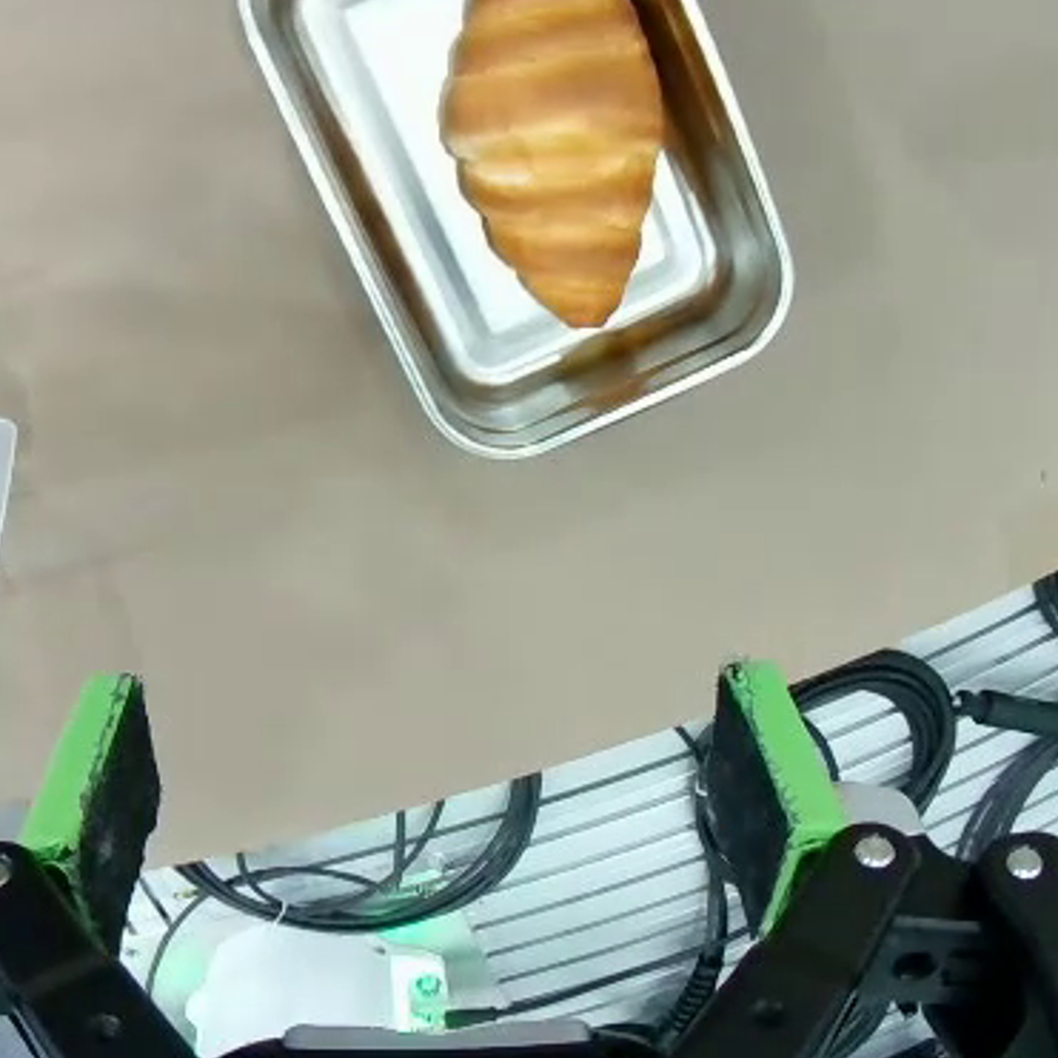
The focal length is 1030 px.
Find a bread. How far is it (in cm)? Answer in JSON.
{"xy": [554, 124], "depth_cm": 31.3}
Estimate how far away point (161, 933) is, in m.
0.62
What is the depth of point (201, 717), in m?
0.42
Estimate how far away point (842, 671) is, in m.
0.57
